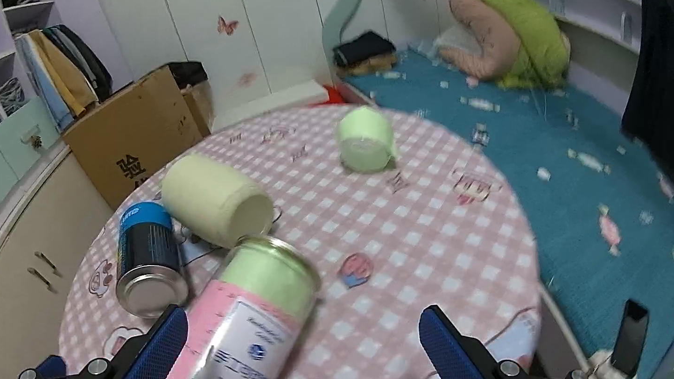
> Looking at this photo, what's the depth of the small light green cup at pixel (x=366, y=140)? (Unit: inches)
10.8 inches
> Looking at the pale yellow cup at pixel (x=217, y=203), how wide is it? (Unit: inches)
2.8 inches
> In terms of distance to the camera, which is greater: the pink checked cloth at pixel (x=394, y=250) or the cardboard box at pixel (x=137, y=133)?
The cardboard box
> From the camera, how far is the pale yellow cup at pixel (x=217, y=203)? (Unit: inches)
9.0 inches
